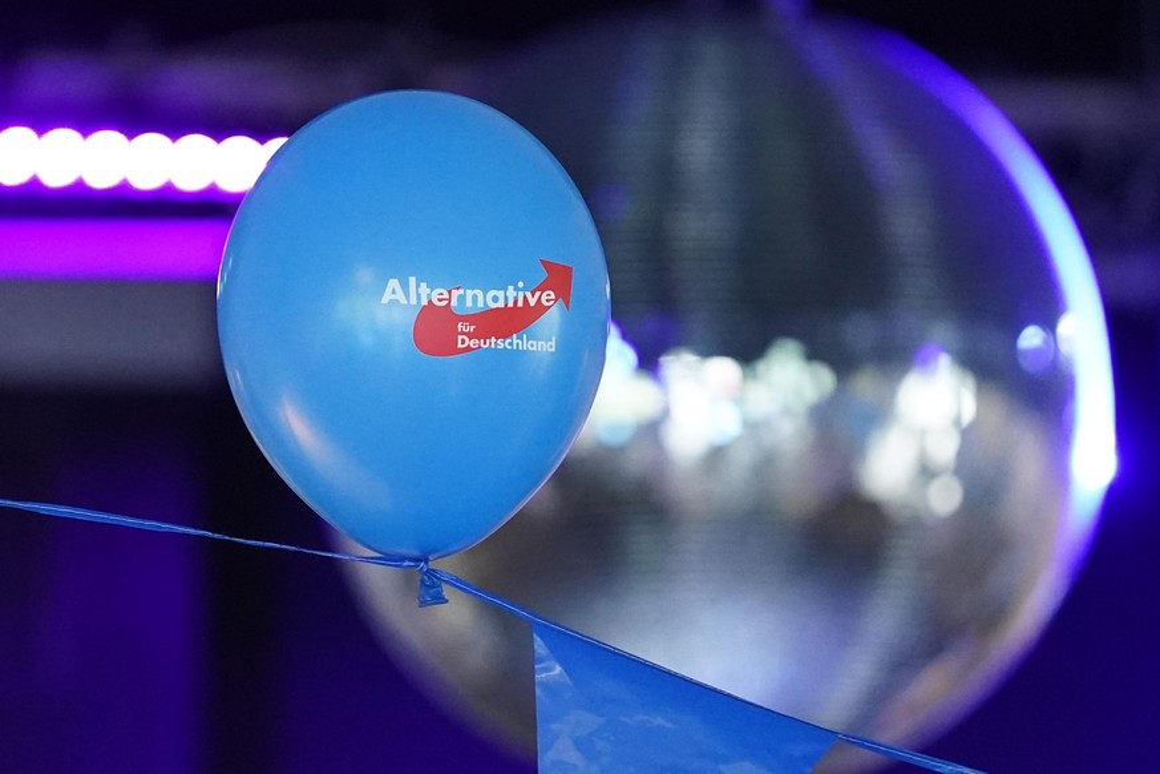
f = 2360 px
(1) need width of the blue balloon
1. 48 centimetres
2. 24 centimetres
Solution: 2
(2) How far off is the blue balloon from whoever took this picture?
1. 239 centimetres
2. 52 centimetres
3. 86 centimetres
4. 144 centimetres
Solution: 4
